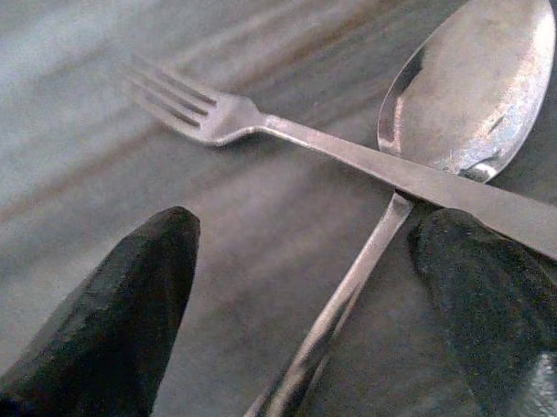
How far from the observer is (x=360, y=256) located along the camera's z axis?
10.0 centimetres

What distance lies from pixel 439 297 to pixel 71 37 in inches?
7.65

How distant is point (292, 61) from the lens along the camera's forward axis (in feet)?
0.450

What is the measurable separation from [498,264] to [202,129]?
0.101 metres

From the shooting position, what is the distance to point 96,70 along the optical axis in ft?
0.522

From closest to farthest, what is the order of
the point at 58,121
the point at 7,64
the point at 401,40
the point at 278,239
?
the point at 278,239
the point at 401,40
the point at 58,121
the point at 7,64

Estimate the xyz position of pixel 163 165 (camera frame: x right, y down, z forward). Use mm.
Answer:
(-41, -16, 129)

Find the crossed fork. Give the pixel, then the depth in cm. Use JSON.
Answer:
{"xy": [260, 123], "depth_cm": 12.7}

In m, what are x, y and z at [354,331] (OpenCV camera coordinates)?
(0.019, 0.031, 0.093)

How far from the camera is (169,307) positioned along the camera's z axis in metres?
0.082

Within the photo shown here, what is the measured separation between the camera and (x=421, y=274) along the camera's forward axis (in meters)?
0.096

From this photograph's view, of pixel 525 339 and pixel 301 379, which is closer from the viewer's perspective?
pixel 525 339

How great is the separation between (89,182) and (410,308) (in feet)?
0.378

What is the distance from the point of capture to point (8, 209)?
5.31 inches

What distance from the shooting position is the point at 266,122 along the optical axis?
0.412ft

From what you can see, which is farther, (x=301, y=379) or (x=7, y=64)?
(x=7, y=64)

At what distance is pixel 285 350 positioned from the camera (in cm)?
9.4

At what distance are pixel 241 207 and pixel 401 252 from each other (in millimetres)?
49
